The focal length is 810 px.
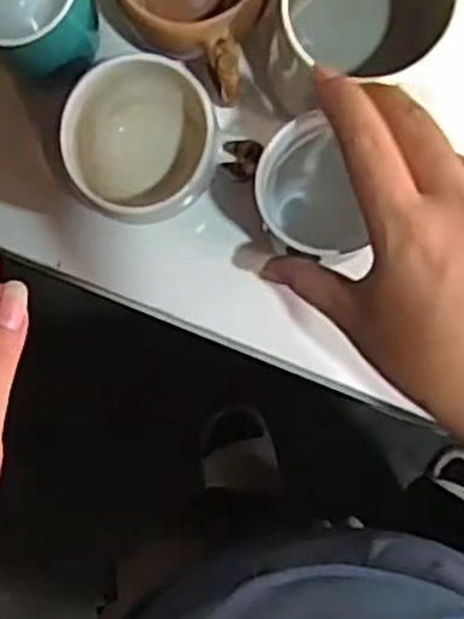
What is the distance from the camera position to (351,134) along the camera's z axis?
0.33 meters

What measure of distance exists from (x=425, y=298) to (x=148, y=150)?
19.2 centimetres

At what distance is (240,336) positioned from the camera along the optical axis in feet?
1.50

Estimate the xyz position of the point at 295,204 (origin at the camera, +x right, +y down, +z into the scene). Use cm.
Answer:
(3.2, -5.5, 44.6)

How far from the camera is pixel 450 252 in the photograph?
12.66 inches

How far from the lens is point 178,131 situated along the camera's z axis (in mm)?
451

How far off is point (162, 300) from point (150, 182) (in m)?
0.07

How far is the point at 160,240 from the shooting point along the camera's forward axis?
472 mm

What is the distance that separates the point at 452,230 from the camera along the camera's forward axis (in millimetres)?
321

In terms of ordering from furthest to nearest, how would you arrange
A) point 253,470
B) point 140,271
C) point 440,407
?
point 253,470
point 140,271
point 440,407

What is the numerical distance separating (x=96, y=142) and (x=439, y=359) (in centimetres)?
22.2

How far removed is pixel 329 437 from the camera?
4.343 ft

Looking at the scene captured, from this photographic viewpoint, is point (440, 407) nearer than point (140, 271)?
Yes

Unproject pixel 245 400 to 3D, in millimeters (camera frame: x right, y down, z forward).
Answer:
(19, 152, 1357)

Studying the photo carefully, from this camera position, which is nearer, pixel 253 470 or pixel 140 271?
pixel 140 271

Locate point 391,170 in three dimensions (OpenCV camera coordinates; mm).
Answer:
(59, -52, 324)

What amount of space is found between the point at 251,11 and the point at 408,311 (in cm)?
17.9

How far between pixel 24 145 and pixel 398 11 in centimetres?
21.5

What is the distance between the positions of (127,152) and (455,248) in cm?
20.0

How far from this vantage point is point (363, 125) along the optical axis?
0.33 m

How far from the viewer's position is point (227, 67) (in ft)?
1.34

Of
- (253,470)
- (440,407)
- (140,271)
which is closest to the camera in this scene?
(440,407)
